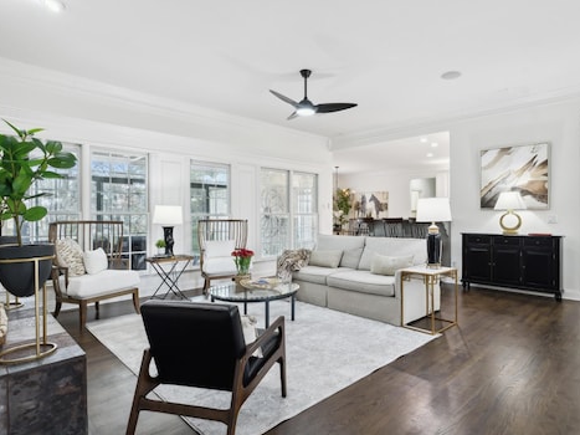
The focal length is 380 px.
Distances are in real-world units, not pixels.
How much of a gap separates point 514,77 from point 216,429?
195 inches

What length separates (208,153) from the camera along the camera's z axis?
21.0 feet

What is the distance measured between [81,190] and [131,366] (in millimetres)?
3052

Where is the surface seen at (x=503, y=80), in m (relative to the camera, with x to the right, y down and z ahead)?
(2.74, -1.76, 4.57)

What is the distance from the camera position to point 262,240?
281 inches

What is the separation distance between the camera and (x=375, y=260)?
4.43 metres

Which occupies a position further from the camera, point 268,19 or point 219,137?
point 219,137

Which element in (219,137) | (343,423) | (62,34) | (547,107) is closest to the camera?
(343,423)

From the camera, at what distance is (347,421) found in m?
2.12

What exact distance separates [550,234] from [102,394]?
18.0ft

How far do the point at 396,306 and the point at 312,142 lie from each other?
4.81 m

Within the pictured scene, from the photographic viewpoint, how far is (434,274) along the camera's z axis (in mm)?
3649

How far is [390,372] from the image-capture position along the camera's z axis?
108 inches

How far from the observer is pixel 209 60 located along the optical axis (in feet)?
14.3

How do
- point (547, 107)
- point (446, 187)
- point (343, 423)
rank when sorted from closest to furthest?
point (343, 423), point (547, 107), point (446, 187)

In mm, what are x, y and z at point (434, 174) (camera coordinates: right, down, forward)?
(4500, -1324, 11283)

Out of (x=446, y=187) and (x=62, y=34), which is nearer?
(x=62, y=34)

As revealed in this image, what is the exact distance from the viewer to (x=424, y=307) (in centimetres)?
408

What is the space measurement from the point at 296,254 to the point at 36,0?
369cm

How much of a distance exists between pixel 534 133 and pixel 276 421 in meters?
5.24

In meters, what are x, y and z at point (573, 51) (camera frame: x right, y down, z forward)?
(3.01, -1.76, 3.72)

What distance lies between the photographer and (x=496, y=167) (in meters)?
5.47

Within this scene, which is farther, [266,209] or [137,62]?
[266,209]
